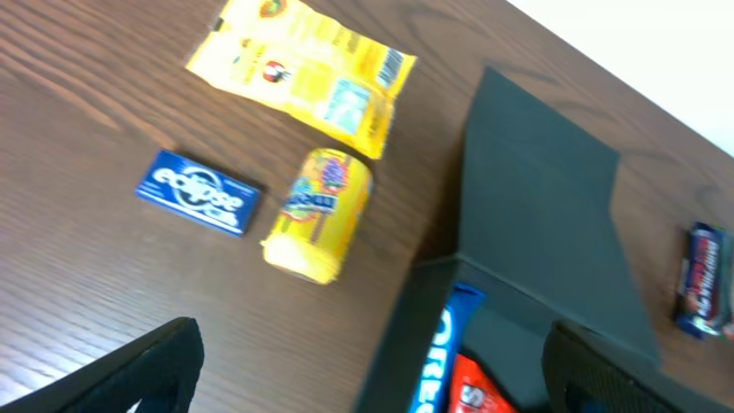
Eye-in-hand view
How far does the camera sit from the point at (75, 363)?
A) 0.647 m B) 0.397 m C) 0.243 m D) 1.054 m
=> C
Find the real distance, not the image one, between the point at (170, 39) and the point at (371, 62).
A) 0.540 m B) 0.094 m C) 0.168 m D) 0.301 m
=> C
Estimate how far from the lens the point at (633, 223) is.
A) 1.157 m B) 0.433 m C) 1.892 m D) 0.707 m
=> B
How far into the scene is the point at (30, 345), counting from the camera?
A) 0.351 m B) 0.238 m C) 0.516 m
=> B
